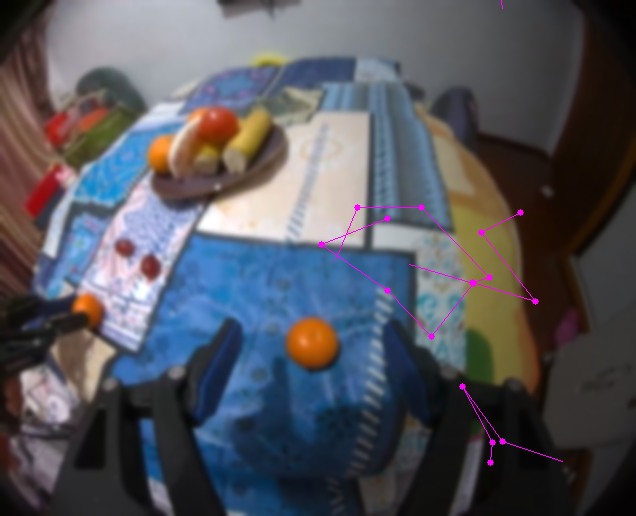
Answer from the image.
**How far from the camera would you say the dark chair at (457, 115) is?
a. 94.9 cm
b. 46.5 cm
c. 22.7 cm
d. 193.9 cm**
a. 94.9 cm

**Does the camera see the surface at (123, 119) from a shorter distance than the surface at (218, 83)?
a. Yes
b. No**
b. No

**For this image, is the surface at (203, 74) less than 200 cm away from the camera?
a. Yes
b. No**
a. Yes

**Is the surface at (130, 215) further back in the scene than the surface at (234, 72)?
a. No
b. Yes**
a. No

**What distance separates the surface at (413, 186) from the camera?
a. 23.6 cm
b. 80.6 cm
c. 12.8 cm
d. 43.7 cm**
a. 23.6 cm

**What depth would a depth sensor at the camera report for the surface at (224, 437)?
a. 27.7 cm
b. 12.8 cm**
b. 12.8 cm

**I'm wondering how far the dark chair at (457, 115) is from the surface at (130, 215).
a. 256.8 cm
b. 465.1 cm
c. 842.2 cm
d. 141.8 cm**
d. 141.8 cm

